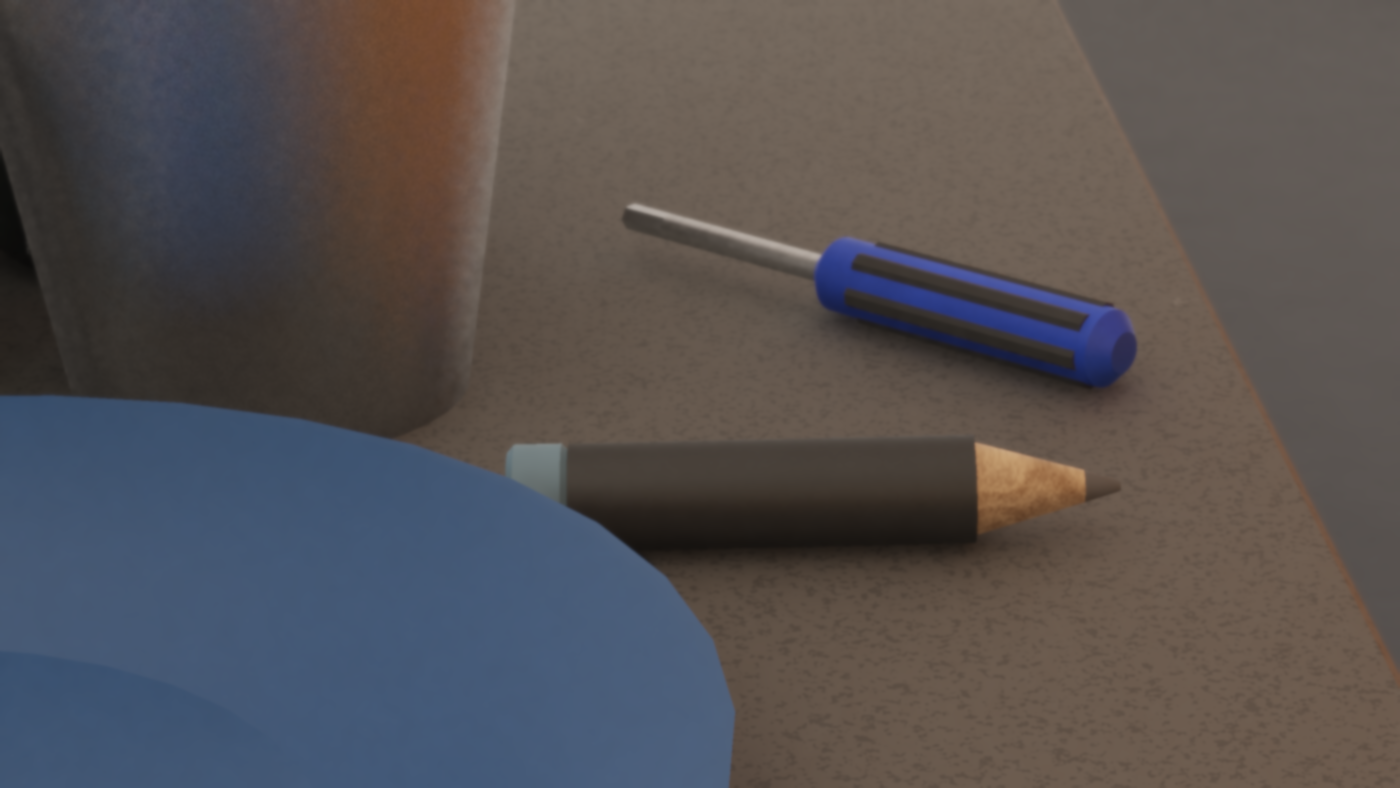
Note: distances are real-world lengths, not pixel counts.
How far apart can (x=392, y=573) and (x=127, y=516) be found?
0.149ft

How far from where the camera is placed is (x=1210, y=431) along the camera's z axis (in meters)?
0.535

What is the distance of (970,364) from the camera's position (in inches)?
22.23

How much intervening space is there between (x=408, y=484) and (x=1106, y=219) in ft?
0.661

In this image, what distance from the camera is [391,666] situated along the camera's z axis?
0.442 meters

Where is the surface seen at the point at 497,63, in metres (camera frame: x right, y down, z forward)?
(-0.031, -0.051, 0.532)

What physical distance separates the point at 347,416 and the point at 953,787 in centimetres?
14.4

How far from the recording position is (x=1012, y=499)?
49.1 centimetres

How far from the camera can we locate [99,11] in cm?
49.8

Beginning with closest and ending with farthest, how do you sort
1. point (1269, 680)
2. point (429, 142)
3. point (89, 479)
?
point (1269, 680)
point (89, 479)
point (429, 142)

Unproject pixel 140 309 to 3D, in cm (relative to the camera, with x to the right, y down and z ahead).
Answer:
(-8.5, -1.3, 52.3)

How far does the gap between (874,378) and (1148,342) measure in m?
0.048

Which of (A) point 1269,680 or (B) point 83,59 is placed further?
(B) point 83,59

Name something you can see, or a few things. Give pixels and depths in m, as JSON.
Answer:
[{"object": "screwdriver", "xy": [935, 300], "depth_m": 0.565}]

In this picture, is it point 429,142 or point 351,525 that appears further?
point 429,142

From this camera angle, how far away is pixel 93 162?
513 millimetres

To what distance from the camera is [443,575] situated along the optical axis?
0.454m

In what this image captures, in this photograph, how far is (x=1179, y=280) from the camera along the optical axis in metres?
0.600
